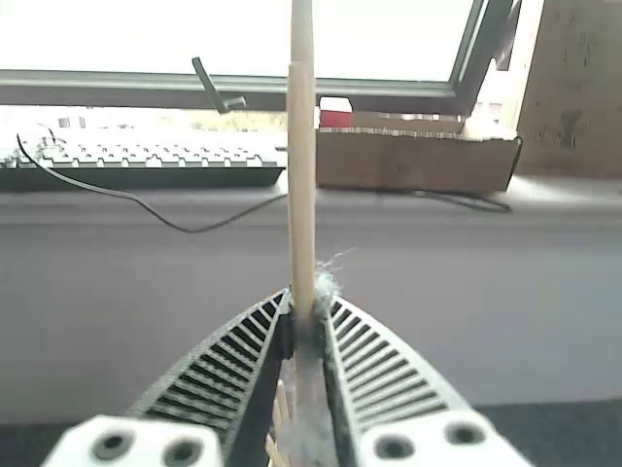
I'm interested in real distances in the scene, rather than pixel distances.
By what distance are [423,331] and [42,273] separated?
398 millimetres

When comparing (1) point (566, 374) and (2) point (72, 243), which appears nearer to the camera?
(2) point (72, 243)

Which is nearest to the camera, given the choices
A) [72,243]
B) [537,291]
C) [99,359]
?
[72,243]

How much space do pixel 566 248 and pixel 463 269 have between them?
120 millimetres

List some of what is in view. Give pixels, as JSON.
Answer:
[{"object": "single chopstick", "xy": [302, 147]}]

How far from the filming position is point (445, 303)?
0.492 metres

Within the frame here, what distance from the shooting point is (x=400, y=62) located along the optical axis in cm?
59.9

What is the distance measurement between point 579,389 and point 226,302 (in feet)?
1.518

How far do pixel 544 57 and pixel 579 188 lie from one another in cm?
15.4

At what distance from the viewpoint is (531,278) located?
1.632 ft

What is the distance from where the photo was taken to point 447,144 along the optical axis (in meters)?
0.432

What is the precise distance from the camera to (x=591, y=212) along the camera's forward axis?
47.8 cm

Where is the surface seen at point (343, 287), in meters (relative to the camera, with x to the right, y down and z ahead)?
(0.036, 0.060, 0.466)

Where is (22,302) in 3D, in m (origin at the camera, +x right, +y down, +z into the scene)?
(-0.276, 0.069, 0.425)

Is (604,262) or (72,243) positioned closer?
(72,243)

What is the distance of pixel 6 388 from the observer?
45.0cm

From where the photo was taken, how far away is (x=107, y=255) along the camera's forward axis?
422 millimetres

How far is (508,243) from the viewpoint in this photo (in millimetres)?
477
